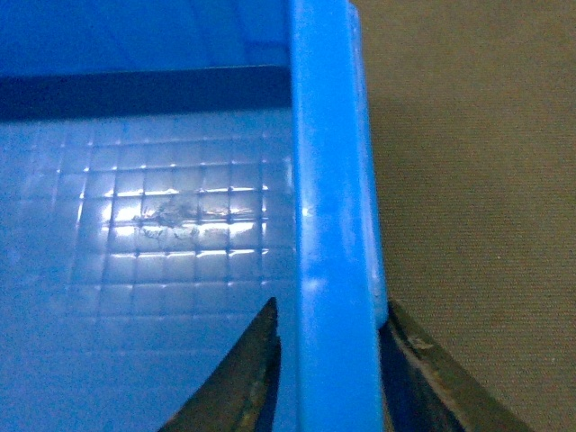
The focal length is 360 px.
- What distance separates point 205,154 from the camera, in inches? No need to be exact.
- 10 in
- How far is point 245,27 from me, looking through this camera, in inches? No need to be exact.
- 9 in
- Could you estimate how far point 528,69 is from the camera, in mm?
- 294 mm
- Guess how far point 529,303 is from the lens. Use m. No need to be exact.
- 0.23 m
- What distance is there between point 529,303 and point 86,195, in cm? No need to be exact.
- 31 cm
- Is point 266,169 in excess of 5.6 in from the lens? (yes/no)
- Yes
